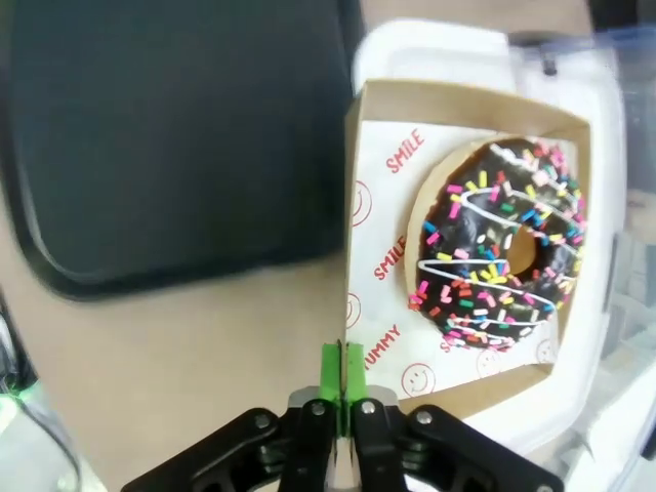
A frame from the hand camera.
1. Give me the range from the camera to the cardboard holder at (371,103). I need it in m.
0.113
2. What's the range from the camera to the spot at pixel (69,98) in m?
0.191
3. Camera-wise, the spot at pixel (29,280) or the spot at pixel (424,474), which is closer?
spot at pixel (424,474)
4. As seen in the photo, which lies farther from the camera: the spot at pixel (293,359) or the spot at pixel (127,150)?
spot at pixel (293,359)
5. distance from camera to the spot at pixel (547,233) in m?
0.121
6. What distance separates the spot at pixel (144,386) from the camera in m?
0.256
